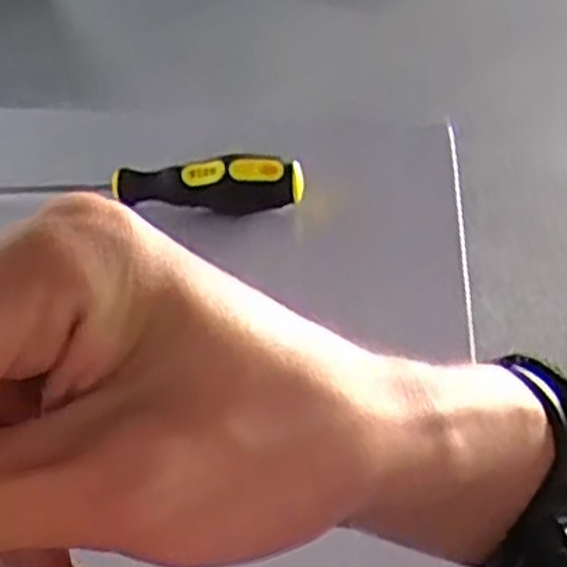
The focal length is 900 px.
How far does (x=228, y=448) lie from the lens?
0.159 meters

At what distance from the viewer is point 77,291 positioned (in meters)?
0.149

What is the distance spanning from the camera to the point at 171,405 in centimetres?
15.5

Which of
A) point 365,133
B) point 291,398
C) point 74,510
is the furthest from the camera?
point 365,133

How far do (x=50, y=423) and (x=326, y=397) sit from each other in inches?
2.07

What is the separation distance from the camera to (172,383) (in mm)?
156

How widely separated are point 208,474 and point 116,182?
0.385 metres

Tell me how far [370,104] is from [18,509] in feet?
5.503

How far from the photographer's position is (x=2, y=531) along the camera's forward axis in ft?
0.482

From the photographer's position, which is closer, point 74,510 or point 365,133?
point 74,510

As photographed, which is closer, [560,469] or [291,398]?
[291,398]

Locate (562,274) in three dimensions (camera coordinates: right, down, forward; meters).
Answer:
(0.558, -0.018, 1.843)

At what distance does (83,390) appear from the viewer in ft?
0.518

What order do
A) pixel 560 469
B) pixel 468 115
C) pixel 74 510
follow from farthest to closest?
pixel 468 115 → pixel 560 469 → pixel 74 510

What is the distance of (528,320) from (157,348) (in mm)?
1676

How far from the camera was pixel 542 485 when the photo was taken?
9.68 inches

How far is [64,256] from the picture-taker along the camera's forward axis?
5.90 inches

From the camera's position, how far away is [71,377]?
15.6cm

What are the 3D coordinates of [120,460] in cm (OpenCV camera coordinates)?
(-2.7, 3.0, 15.0)

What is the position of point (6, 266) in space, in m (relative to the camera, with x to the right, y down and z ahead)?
(-0.046, -0.003, 0.147)

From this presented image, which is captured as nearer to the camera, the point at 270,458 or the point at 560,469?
the point at 270,458

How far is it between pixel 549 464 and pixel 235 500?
0.380ft
